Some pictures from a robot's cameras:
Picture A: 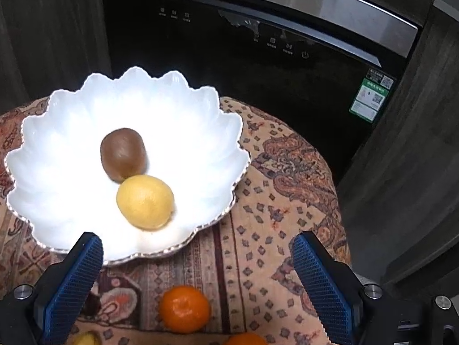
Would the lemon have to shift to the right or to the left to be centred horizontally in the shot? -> right
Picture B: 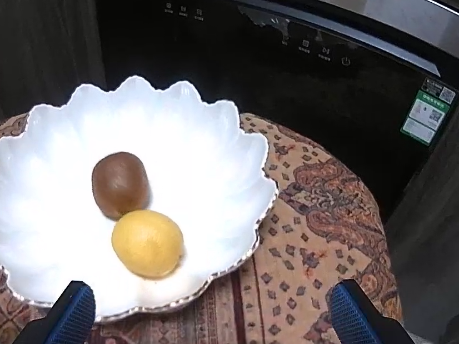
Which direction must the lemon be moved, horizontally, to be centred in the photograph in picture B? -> right
